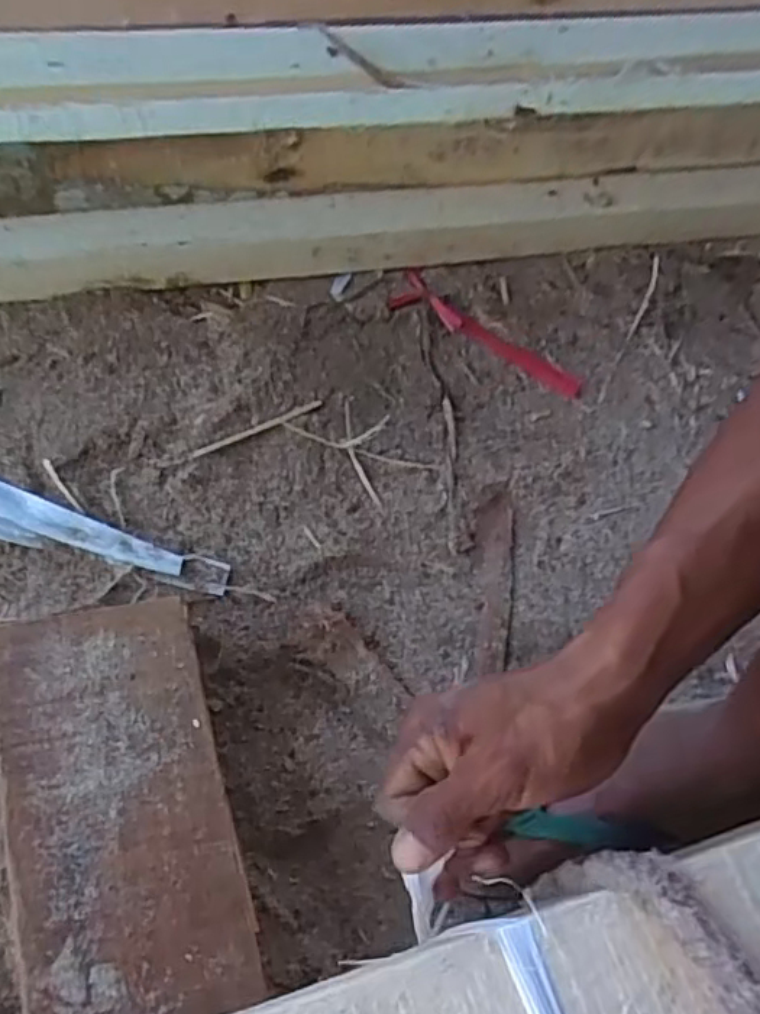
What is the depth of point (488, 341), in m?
0.719
